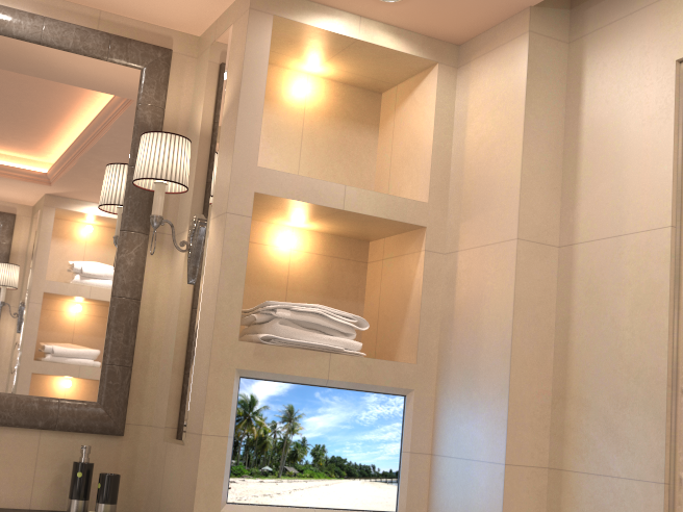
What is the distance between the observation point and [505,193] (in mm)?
2779

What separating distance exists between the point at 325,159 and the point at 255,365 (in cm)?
92

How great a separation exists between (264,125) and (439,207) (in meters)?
0.67

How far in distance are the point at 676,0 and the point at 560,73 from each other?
0.43m

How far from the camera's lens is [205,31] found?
319cm

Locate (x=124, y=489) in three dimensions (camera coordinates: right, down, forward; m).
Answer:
(-0.70, 0.75, 2.94)

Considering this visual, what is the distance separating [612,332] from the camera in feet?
8.22

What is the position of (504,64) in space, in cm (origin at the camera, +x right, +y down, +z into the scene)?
(50, -60, 289)

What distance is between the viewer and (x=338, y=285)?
3.25 m

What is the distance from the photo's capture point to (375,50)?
3041 millimetres

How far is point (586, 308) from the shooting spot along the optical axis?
261 centimetres

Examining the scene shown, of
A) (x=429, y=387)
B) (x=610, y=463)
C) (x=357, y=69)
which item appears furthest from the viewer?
(x=357, y=69)

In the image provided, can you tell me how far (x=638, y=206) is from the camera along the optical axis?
250cm

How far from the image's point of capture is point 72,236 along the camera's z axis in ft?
9.63

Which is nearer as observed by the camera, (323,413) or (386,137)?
(323,413)

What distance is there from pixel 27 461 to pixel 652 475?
1.80 meters

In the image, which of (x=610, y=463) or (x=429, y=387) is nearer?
(x=610, y=463)

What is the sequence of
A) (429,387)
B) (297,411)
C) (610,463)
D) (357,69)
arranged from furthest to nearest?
1. (357,69)
2. (429,387)
3. (297,411)
4. (610,463)

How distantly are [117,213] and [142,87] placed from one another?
44 cm

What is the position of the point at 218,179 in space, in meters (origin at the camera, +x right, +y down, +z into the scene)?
(-0.38, -0.23, 2.80)

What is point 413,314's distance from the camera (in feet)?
9.79

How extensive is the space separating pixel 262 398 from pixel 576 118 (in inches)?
49.0
